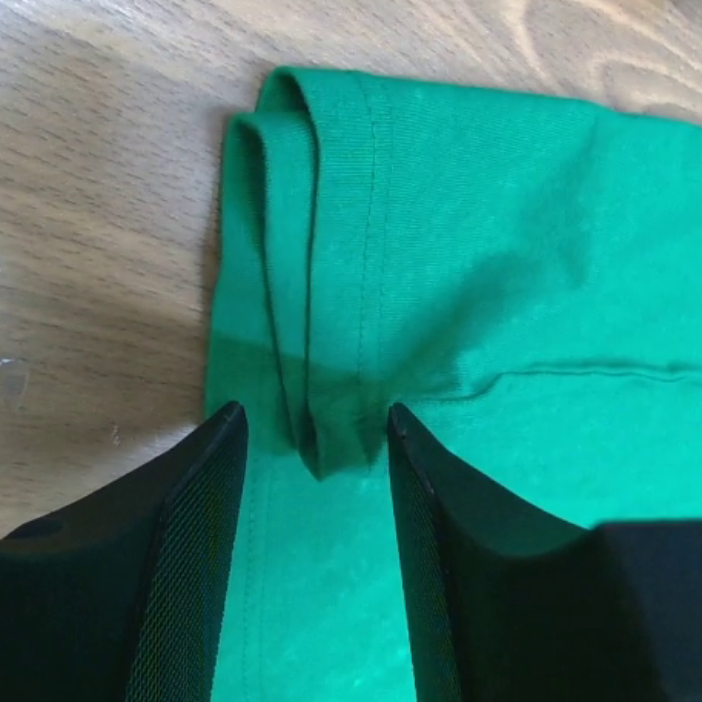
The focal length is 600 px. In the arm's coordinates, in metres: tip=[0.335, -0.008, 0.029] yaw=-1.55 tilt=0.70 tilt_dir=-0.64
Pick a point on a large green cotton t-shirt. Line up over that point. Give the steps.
Large green cotton t-shirt: pixel (582, 283)
Spot straight below the gripper: (301, 405)
Offset right in the picture ~ 0.093 m
Offset up in the picture ~ 0.022 m
Picture right, in the arm's axes = (cos(yaw), sin(yaw)) = (cos(-1.55), sin(-1.55)) = (0.021, -1.000)
Picture up, in the arm's axes = (-sin(yaw), cos(yaw)) = (1.000, 0.021)
Move = offset right * picture right + offset up * picture up = 0.093 * (0.021, -1.000) + 0.022 * (1.000, 0.021) = (0.024, -0.093) m
Target = tip + move = (0.335, -0.008) + (0.024, -0.093) = (0.359, -0.101) m
Distance to move = sqrt(0.024**2 + (-0.093)**2) = 0.096 m
Already lined up (within 0.02 m)? 0.096 >= 0.02, so no
